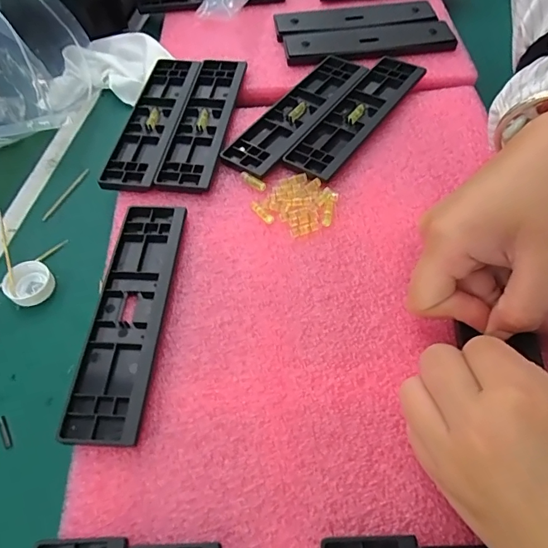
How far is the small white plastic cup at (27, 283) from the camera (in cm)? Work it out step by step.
Endpoints: (0, 284), (55, 284)
True span ≈ 3.9 cm
Span in pixels = 55 - 0 = 55 px
Focal length ≈ 430 px
Distance from the camera = focal length · true span / span in pixels = 430 · 3.9 / 55 = 30.5 cm
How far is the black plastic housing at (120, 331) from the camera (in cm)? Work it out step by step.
Endpoints: (147, 206), (95, 445)
True span ≈ 15.1 cm
Span in pixels = √((147 - 95)² + (445 - 206)²) = 245 px
Distance from the camera = focal length · true span / span in pixels = 430 · 15.1 / 245 = 26.5 cm
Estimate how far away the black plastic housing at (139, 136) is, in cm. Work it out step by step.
Endpoints: (180, 60), (121, 190)
True span ≈ 11.9 cm
Span in pixels = √((180 - 121)² + (190 - 60)²) = 143 px
Distance from the camera = focal length · true span / span in pixels = 430 · 11.9 / 143 = 35.8 cm
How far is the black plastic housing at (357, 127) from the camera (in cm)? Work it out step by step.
Endpoints: (303, 172), (412, 64)
True span ≈ 12.6 cm
Span in pixels = √((412 - 303)² + (172 - 64)²) = 153 px
Distance from the camera = focal length · true span / span in pixels = 430 · 12.6 / 153 = 35.4 cm
